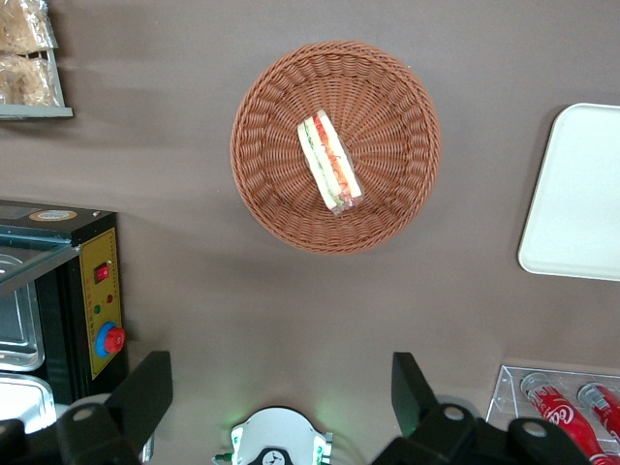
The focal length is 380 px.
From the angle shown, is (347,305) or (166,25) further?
(347,305)

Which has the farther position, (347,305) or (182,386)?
(182,386)

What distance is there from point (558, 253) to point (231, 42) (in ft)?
2.00

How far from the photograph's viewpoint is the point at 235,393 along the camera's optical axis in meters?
0.73

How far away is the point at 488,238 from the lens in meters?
0.61

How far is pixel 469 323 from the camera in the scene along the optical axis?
2.165 feet

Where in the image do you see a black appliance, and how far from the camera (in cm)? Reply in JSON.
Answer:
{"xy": [92, 300], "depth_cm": 58.0}

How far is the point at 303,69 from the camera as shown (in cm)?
51.7

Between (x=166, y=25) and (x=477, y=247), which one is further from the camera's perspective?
(x=477, y=247)

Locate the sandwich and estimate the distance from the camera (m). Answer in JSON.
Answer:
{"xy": [329, 162], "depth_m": 0.492}

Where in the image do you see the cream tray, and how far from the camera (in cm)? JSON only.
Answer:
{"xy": [581, 193], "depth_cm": 58.0}

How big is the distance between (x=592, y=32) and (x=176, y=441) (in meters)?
1.00

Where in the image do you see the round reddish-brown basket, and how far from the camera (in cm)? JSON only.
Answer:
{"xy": [270, 193], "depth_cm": 58.7}

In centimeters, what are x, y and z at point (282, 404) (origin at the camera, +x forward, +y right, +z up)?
(73.7, -6.0, -32.8)

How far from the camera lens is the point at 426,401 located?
0.11 meters

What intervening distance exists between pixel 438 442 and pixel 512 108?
579mm

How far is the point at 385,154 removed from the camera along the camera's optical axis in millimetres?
563

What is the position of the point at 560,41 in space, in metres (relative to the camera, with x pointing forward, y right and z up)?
(0.520, 0.344, 0.273)

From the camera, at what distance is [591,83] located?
535 millimetres

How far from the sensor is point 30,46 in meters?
0.52

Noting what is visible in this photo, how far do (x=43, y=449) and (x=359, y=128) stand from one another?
1.713 feet
